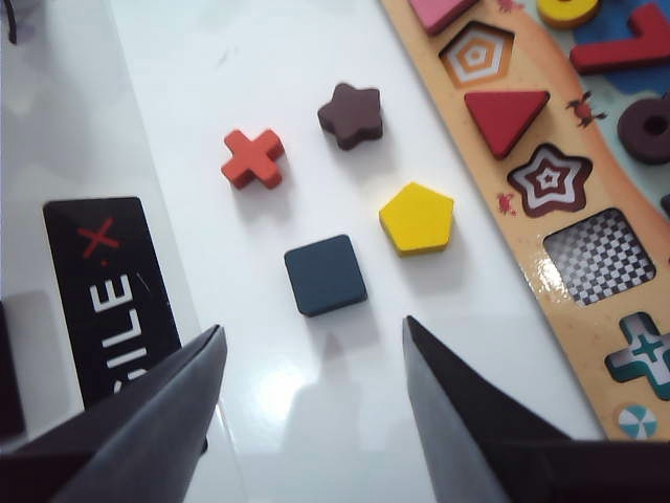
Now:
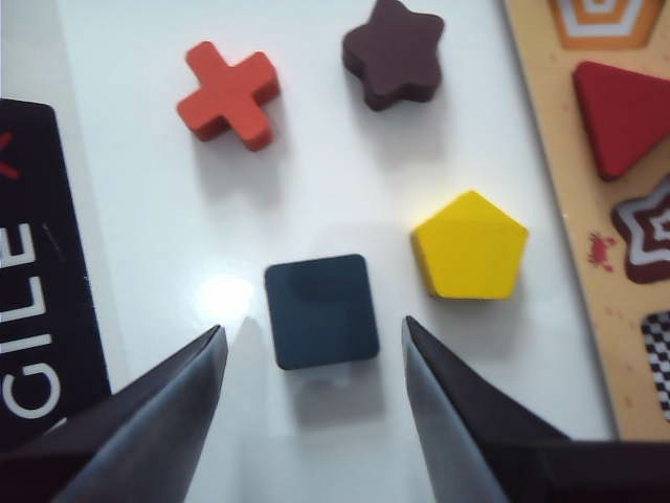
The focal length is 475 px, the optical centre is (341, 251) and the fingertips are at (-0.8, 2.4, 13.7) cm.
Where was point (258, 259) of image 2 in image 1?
[280, 251]
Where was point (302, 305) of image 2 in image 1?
[311, 271]
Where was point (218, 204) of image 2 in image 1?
[252, 226]
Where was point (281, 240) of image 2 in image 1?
[293, 237]
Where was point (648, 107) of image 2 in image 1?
[512, 109]
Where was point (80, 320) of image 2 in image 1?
[165, 335]
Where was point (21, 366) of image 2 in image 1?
[126, 373]
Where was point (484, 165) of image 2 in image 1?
[420, 167]
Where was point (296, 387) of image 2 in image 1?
[316, 331]
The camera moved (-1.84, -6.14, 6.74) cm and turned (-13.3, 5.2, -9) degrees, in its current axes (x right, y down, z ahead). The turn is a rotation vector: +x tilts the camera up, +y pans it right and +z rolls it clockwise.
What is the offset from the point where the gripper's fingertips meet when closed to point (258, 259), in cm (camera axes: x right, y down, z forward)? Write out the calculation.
In image 1: (280, 251)
Lens distortion: small
Corrected for the turn = (280, 251) rotated by (13.3, -5.2, 9) degrees = (243, 125)
Parallax in y = 125 - 259 = -134 px
Pixels from centre = 125 - 251 = -126 px
Depth = (focal length * move down - pixels from centre * move ahead) / parallax = (475 * (-6.14) - (-126) * 6.74) / (-134) = (-2916.5 - (-849.24)) / (-134) = -2067.26 / (-134) = 15.4 cm
Right of the camera = (x - centre x) * depth / focal length = (258 - 341) * 15.4 / 475 = -2.7 cm
Down from the camera = (y - centre y) * depth / focal length = (259 - 251) * 15.4 / 475 = 0.3 cm
From the fingertips = (right, down, depth) - fingertips = (-2.7, 0.3, 15.4) - (-0.8, 2.4, 13.7) = (-1.9, -2.1, 1.7) cm
Would the fingertips close on that exact spot? no
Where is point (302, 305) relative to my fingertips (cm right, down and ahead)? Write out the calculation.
In image 1: (311, 271)
Lens distortion: small
Corrected for the turn = (311, 271) rotated by (13.3, -5.2, 9) degrees = (272, 151)
Parallax in y = 151 - 305 = -154 px
Pixels from centre = 151 - 251 = -100 px
Depth = (focal length * move down - pixels from centre * move ahead) / parallax = (475 * (-6.14) - (-100) * 6.74) / (-154) = (-2916.5 - (-674)) / (-154) = -2242.5 / (-154) = 14.6 cm
Right of the camera = (x - centre x) * depth / focal length = (302 - 341) * 14.6 / 475 = -1.2 cm
Down from the camera = (y - centre y) * depth / focal length = (305 - 251) * 14.6 / 475 = 1.7 cm
From the fingertips = (right, down, depth) - fingertips = (-1.2, 1.7, 14.6) - (-0.8, 2.4, 13.7) = (-0.4, -0.7, 0.9) cm
Would the fingertips close on that exact spot? maybe
